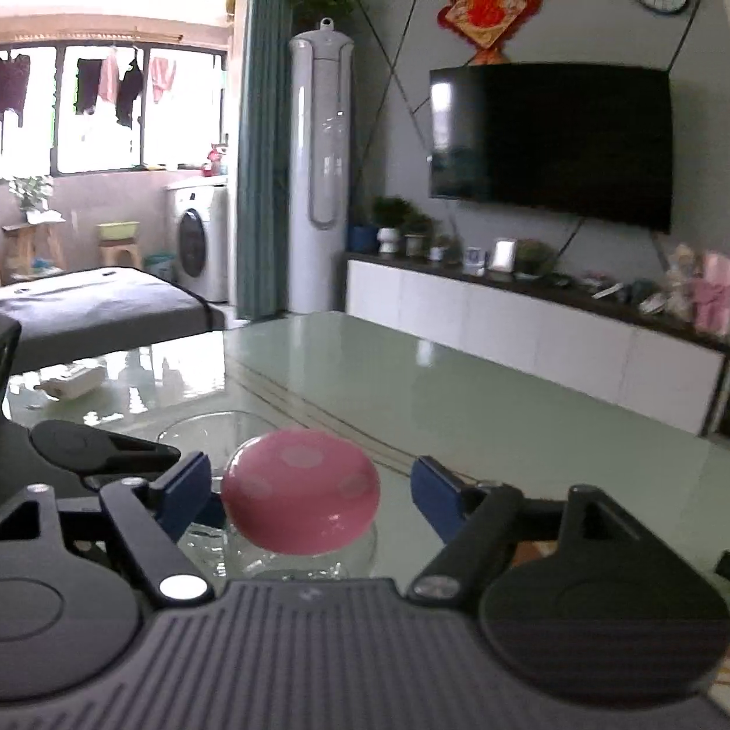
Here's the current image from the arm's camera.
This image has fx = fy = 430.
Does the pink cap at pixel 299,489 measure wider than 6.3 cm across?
No
